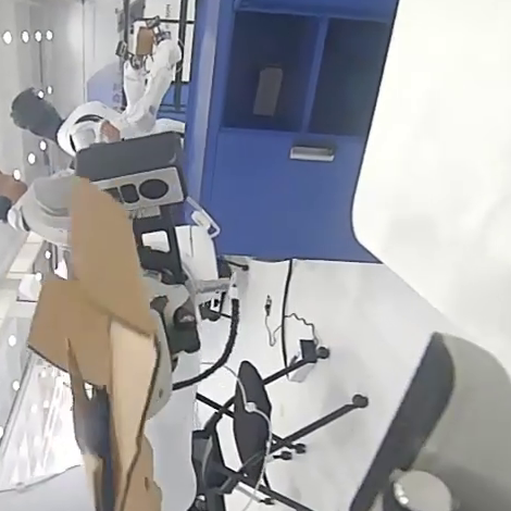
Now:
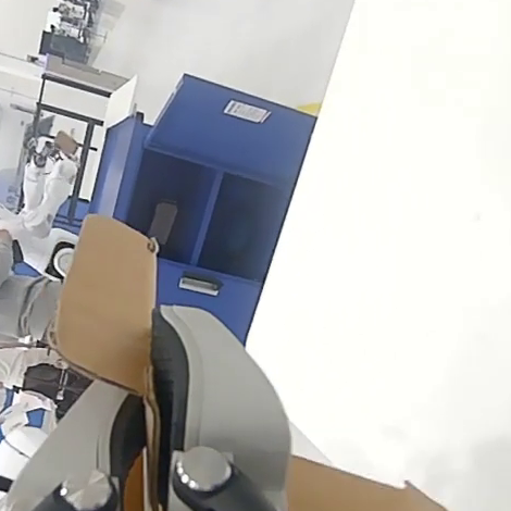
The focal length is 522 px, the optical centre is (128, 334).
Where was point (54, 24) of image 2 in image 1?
out of view
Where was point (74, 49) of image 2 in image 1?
out of view
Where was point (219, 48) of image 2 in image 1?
out of view
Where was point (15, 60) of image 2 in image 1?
out of view
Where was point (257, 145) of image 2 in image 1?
out of view
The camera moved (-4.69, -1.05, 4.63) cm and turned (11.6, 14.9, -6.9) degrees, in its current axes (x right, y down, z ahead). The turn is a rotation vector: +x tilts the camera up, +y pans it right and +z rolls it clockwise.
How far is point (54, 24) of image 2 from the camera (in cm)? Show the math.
In image 1: out of view, so can't triangulate
Estimated depth ≈ 608.2 cm
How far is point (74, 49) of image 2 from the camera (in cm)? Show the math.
In image 1: out of view, so can't triangulate
Estimated depth ≈ 619.3 cm
